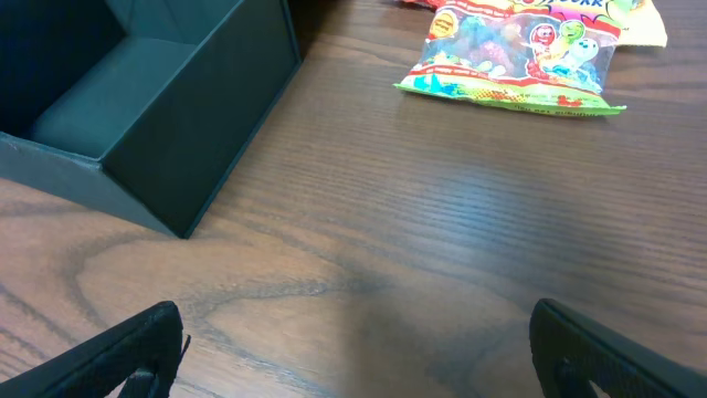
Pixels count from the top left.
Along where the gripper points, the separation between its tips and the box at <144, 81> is 10 inches.
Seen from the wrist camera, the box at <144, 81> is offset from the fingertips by 7 inches left.
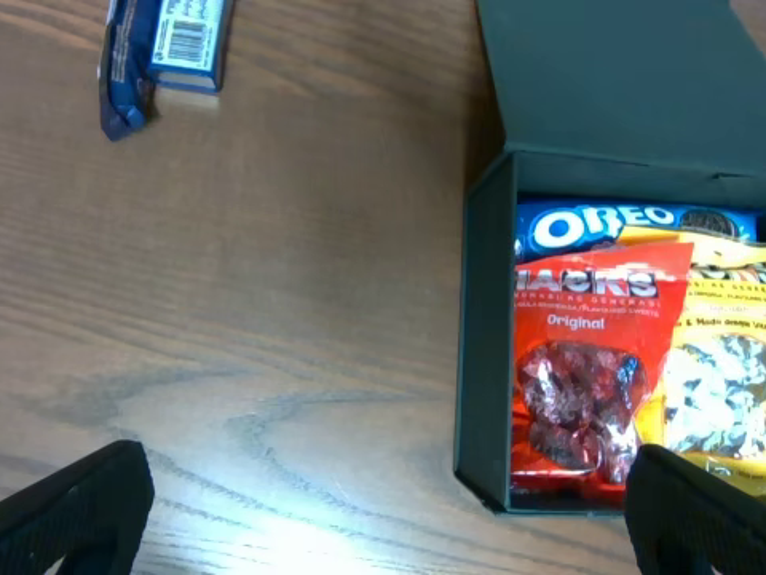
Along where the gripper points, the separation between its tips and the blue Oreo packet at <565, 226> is 9 inches.
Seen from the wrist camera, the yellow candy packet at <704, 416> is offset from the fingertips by 7 inches right.
